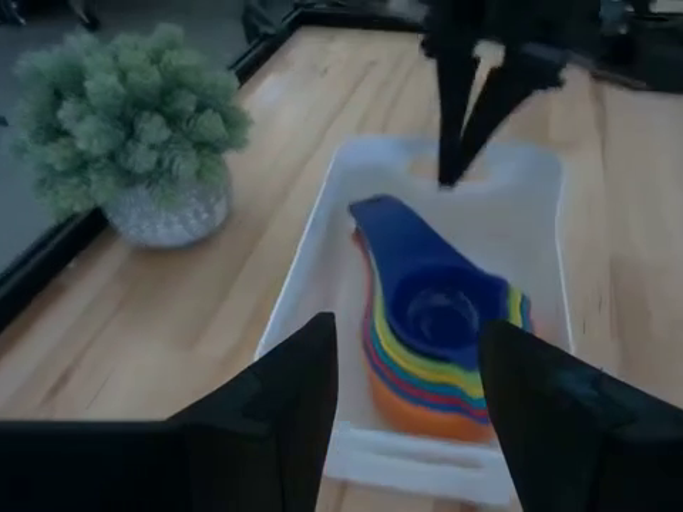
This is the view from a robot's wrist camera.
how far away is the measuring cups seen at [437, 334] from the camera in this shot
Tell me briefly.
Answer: Roughly 7.6 inches from the viewpoint.
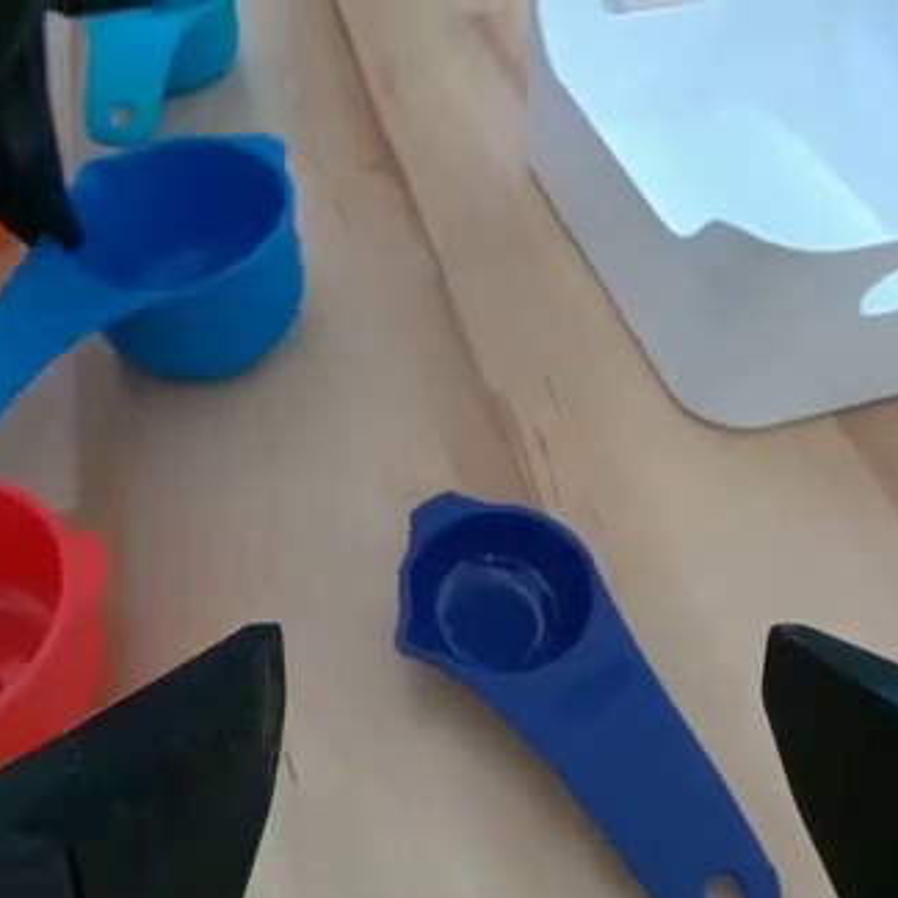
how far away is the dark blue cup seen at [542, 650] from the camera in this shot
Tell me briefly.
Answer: Roughly 9.6 inches from the viewpoint.
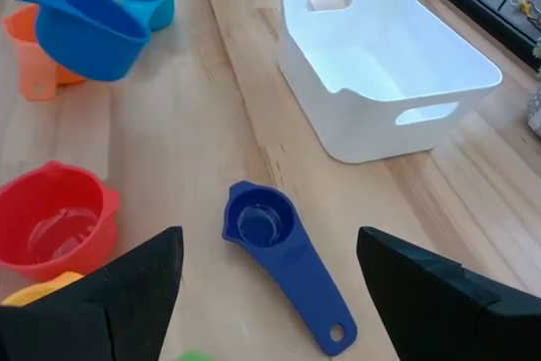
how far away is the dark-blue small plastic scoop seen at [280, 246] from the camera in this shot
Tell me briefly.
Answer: Roughly 9.1 inches from the viewpoint.
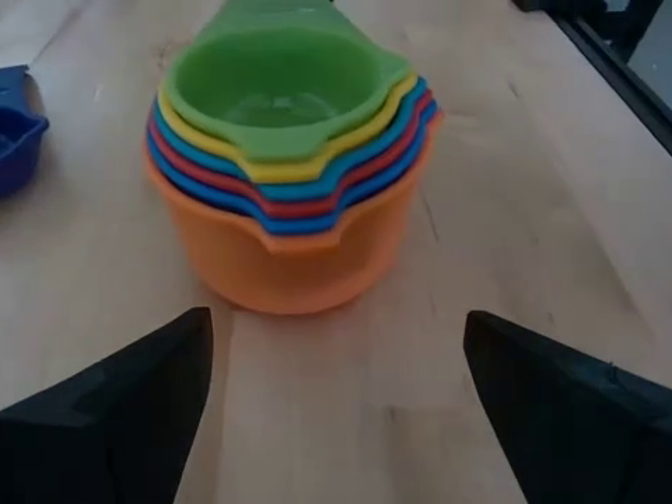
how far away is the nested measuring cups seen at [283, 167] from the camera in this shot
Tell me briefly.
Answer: Roughly 4.0 inches from the viewpoint.
